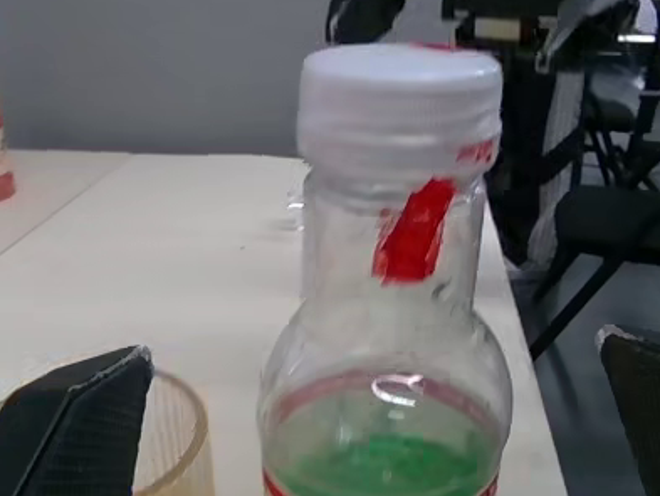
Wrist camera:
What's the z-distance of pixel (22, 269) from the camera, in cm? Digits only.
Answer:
48.4
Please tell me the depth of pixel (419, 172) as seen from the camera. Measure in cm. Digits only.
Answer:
12.1
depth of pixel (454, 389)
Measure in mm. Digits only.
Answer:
145
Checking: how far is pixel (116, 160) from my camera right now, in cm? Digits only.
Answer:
73.1
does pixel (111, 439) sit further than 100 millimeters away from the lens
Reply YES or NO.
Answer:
NO.
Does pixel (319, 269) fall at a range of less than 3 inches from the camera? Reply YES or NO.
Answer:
NO.
